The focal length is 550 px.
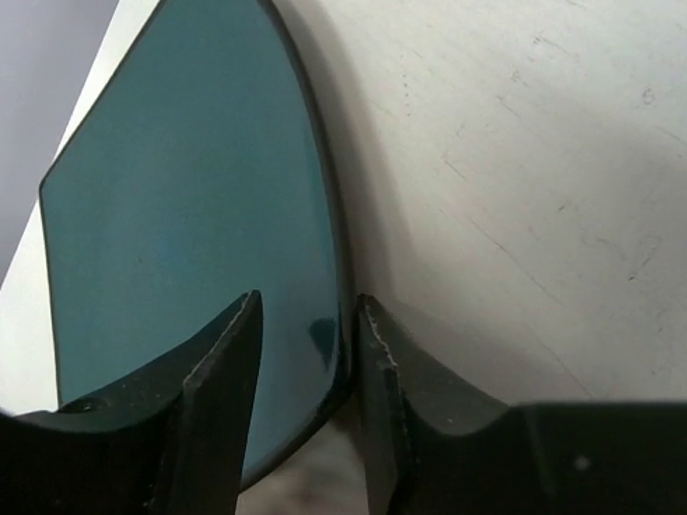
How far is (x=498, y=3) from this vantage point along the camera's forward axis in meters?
0.13

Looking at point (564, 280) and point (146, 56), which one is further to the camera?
point (146, 56)

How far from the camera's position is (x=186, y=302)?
192mm

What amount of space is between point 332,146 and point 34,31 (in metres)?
0.26

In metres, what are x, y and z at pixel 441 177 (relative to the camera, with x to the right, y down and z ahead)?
(0.024, -0.020, 0.137)

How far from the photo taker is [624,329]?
0.345ft

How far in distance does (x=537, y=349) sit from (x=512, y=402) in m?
0.01

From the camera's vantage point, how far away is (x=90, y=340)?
23.4 cm

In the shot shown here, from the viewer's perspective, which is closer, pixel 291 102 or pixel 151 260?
pixel 291 102

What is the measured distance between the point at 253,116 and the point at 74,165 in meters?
0.13

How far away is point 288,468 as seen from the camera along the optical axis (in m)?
0.16

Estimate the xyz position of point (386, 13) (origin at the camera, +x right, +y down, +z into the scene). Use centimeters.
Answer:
(1.2, -7.0, 15.6)

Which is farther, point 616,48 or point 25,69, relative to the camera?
point 25,69

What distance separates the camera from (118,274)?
8.86 inches

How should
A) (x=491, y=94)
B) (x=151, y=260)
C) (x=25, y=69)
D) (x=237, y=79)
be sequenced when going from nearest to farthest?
(x=491, y=94) → (x=237, y=79) → (x=151, y=260) → (x=25, y=69)

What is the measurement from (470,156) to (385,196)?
0.088ft

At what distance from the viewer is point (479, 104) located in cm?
13.2

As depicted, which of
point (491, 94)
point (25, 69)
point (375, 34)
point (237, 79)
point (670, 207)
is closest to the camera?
point (670, 207)

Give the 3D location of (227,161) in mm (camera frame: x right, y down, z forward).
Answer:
(-39, -32, 184)

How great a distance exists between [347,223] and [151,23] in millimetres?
138

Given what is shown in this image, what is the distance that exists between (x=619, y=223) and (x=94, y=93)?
29.0 cm

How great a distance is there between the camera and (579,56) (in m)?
0.12

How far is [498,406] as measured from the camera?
8.0 centimetres
